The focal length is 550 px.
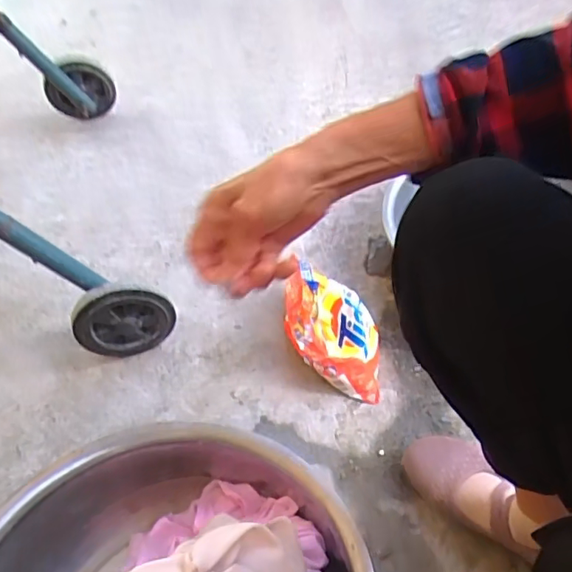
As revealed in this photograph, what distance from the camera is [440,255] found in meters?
0.379

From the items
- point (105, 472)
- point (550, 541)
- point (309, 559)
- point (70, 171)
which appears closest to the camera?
point (550, 541)

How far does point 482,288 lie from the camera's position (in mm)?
383

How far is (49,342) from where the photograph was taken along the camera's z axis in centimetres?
85.5

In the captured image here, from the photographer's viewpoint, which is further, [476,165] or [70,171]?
[70,171]

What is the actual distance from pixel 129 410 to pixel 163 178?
0.538 m

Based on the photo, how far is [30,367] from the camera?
0.826m

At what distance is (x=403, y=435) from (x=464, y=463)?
9.8 cm

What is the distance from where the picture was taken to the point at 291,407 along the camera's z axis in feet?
2.420

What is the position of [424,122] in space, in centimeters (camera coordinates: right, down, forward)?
(9.8, -11.4, 39.1)

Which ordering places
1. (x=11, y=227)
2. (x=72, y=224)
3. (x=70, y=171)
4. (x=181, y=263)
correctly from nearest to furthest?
(x=11, y=227), (x=181, y=263), (x=72, y=224), (x=70, y=171)

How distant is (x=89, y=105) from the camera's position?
130.9 centimetres

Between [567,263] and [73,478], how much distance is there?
498mm

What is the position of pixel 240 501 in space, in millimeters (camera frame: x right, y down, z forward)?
(-49, 238, 593)

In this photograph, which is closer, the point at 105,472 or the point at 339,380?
the point at 105,472

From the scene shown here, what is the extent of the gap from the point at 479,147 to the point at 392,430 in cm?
44.7

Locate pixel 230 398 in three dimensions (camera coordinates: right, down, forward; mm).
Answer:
(-74, 156, 755)

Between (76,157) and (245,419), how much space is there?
777mm

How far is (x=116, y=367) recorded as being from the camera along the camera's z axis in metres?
0.801

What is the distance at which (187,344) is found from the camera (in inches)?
32.59

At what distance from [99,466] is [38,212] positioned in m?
0.660

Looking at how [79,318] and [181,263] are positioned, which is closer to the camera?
[79,318]

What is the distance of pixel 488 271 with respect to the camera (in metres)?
0.378
